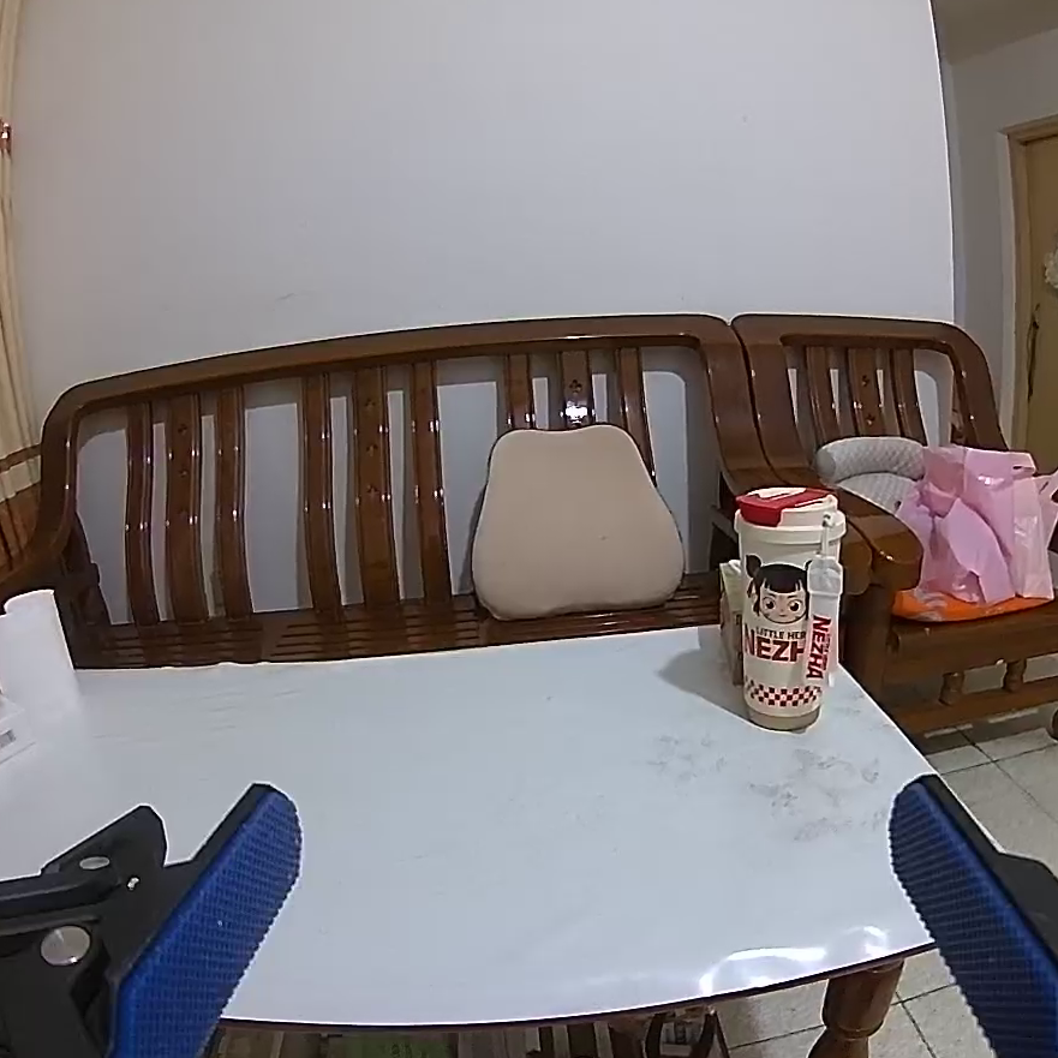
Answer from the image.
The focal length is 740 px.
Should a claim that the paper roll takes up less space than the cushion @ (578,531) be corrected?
no
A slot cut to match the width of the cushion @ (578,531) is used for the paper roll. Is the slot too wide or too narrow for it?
too wide
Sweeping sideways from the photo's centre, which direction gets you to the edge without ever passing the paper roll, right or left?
right
